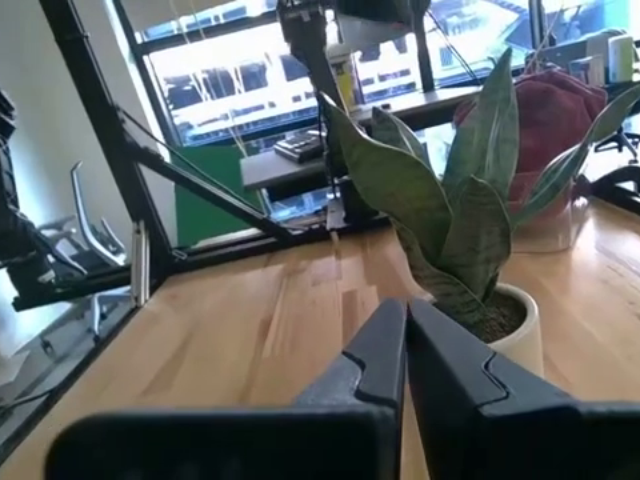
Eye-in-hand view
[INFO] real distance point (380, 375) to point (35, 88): 378.4 cm.
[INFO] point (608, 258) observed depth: 45.8 cm.
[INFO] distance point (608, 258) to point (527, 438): 51.7 cm.
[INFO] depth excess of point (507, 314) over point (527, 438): 24.9 cm.
